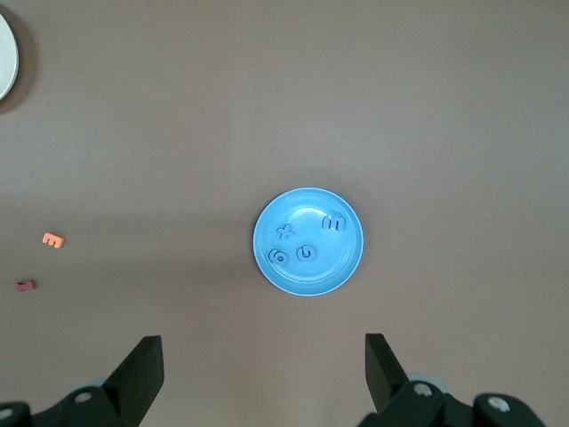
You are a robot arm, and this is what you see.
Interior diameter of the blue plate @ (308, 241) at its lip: 186 mm
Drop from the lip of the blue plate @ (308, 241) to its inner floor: 19 mm
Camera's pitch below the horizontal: 84°
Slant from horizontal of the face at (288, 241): 1°
